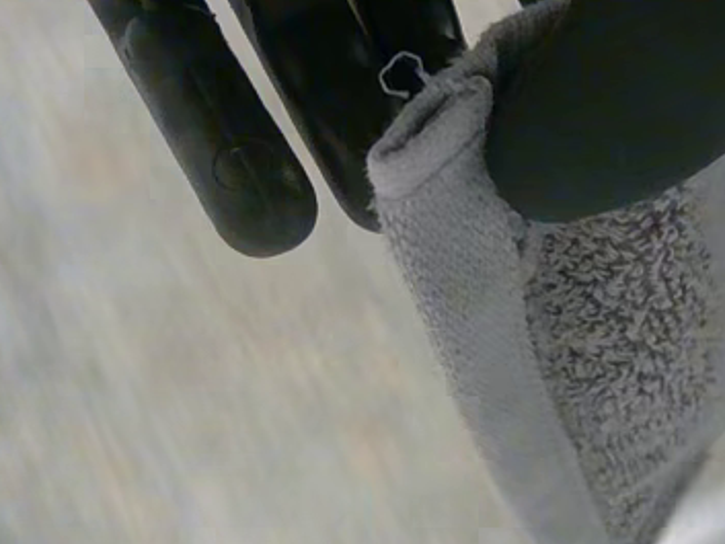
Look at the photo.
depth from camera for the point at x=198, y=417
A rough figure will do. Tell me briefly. I'd say 22in.
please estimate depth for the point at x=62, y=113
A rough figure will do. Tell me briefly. Roughly 23in from the viewpoint.
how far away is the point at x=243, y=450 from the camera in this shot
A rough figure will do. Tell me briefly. The camera is 22in from the point at x=243, y=450.
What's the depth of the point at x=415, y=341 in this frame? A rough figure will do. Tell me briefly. 23in from the camera.
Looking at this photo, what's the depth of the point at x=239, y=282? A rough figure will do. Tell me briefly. Depth: 23in.
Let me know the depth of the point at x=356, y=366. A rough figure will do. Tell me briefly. Estimated at 22in.
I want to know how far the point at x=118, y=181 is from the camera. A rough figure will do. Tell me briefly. 23in or so.
